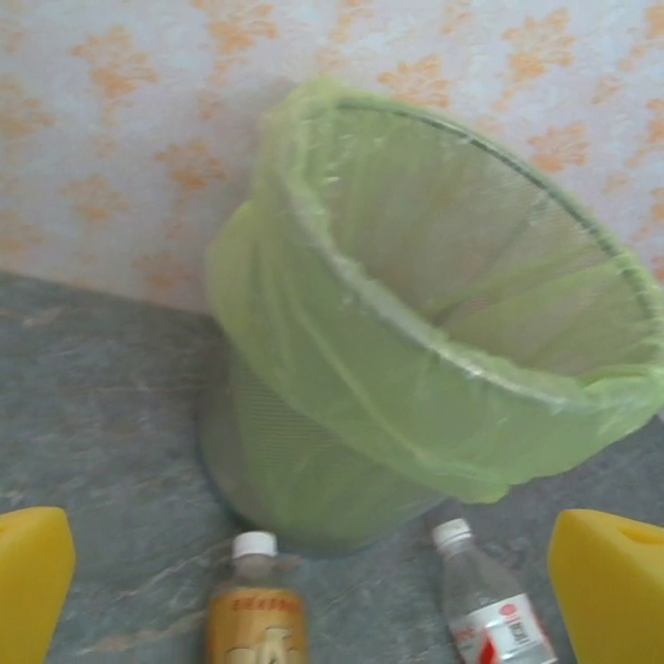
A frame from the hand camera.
After turning the image a quarter turn counterclockwise, would the white-cap bottle at (x=493, y=621) sit below or above the orange-label bottle at (x=257, y=627)? above
Which is nearer the left edge of the frame, the white-cap bottle at (x=493, y=621) or the orange-label bottle at (x=257, y=627)? the orange-label bottle
